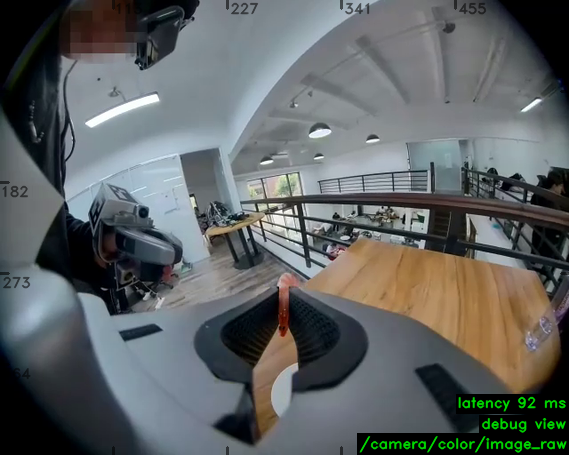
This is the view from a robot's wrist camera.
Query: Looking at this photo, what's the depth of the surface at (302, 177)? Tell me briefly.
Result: About 24 ft from the camera.
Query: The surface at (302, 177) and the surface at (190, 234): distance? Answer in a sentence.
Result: They're about 21 ft apart.
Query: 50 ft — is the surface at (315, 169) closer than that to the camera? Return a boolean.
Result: True
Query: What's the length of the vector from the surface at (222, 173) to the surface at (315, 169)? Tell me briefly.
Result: approx 20 ft
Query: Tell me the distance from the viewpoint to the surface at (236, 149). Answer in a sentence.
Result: I'd estimate 8 ft.
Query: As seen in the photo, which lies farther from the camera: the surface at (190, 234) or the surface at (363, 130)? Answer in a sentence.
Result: The surface at (363, 130) is further away.
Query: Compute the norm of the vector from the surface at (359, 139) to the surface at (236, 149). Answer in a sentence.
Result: That's roughly 17 ft.
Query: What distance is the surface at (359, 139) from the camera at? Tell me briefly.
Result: About 15 ft.
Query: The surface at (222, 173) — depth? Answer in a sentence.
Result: I'd say 9 ft.
